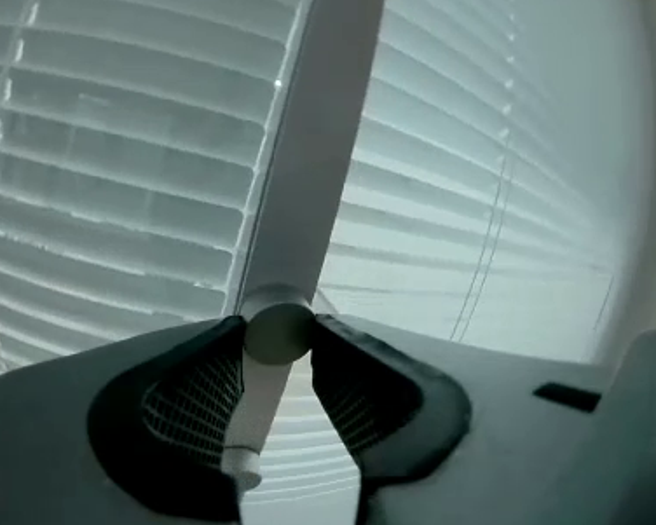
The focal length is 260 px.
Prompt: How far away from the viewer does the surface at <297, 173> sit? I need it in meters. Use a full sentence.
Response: Measured from the camera, the surface at <297, 173> is 0.110 meters away.

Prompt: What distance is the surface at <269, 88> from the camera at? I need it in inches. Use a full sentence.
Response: From the lens, the surface at <269, 88> is about 3.9 inches away.

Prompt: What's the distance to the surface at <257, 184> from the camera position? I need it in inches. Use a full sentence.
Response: The surface at <257, 184> sits 4.6 inches from the camera.

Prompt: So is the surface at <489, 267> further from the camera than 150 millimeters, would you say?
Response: yes

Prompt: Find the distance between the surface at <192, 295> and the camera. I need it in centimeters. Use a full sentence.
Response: The depth of the surface at <192, 295> is 12.7 centimeters.

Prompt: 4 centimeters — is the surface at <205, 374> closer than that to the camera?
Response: no

